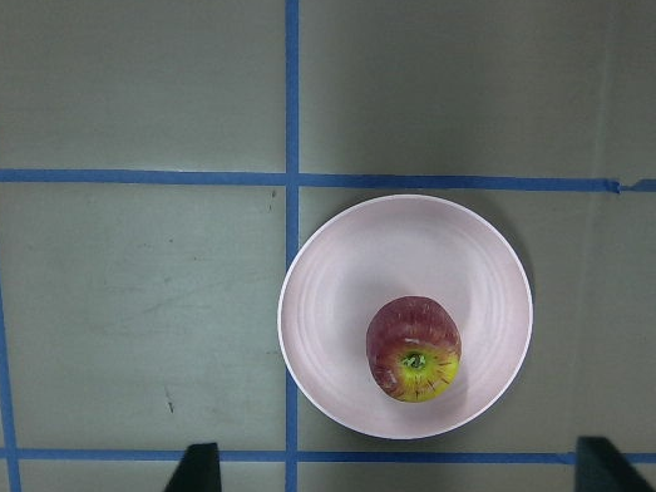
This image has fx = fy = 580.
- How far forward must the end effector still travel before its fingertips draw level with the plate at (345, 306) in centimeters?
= 31.4
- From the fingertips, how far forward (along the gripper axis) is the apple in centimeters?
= 24.8
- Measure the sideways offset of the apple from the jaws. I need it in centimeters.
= 3.5 to the right
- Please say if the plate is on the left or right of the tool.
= left
